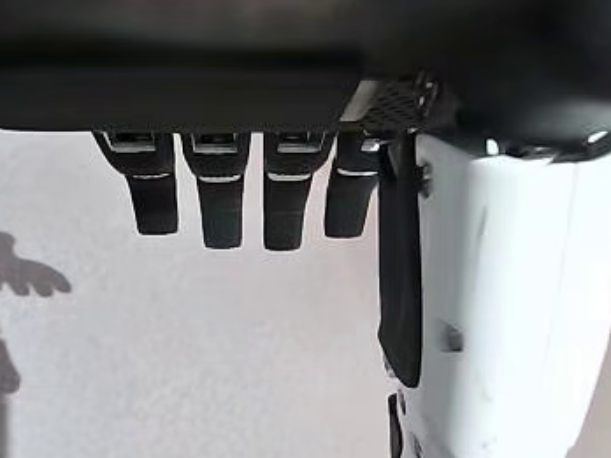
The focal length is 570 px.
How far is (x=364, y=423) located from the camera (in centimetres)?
86.2

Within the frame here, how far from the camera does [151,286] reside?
0.679 meters

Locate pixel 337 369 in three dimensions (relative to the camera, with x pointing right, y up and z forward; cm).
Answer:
(4.9, -21.4, 85.6)

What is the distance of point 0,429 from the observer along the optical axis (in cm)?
54.1

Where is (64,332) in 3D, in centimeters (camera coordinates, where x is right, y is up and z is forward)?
(-26.2, -11.3, 59.9)

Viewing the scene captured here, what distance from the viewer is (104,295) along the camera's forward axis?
63.8 cm

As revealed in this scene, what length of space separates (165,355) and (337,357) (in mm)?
293

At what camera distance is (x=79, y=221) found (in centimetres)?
64.1

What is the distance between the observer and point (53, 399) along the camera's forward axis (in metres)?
0.578

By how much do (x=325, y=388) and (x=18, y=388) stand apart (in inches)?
16.95

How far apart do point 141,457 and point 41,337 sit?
0.178m

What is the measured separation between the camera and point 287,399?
2.559ft

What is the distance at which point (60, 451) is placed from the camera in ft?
1.873

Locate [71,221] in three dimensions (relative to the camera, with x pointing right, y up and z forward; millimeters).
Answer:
(-265, 7, 635)

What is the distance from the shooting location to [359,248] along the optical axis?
0.948m

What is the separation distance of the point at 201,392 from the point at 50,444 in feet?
0.620

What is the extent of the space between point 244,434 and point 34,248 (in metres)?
0.350

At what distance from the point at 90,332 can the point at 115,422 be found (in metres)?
0.105
